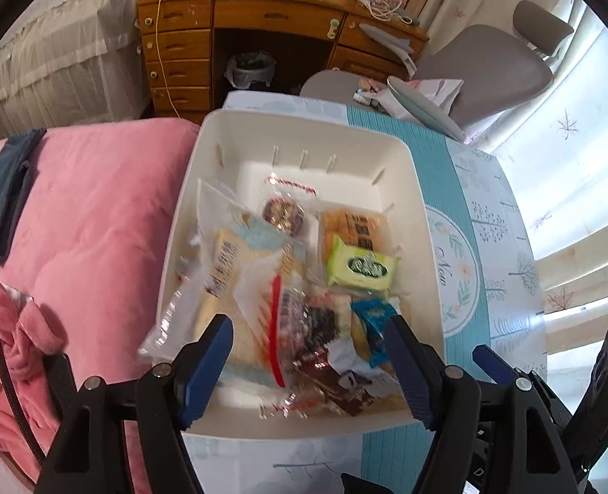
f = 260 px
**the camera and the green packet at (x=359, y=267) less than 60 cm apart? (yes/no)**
Yes

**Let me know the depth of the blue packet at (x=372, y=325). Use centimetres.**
Around 21.6 cm.

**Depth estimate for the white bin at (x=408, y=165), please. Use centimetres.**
Roughly 28.5 cm.

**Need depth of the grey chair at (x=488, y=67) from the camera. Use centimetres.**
It's 45.8 cm away.

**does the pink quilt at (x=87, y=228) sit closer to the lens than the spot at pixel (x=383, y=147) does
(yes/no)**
No

